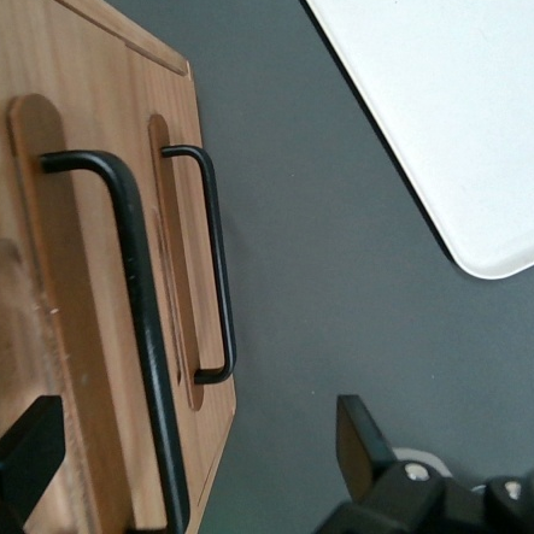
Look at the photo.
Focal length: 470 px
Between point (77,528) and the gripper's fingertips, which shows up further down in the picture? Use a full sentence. Point (77,528) is further down in the picture.
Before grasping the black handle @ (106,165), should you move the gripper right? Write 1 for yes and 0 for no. 0
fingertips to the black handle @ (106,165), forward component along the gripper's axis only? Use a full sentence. The approach-axis offset between the TCP and the black handle @ (106,165) is 1.6 centimeters.
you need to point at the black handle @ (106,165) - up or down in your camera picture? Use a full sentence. For the fingers to point right at the black handle @ (106,165), the wrist-cam view says move up.
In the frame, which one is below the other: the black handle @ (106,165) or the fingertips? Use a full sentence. In the frame, the fingertips are below the black handle @ (106,165).
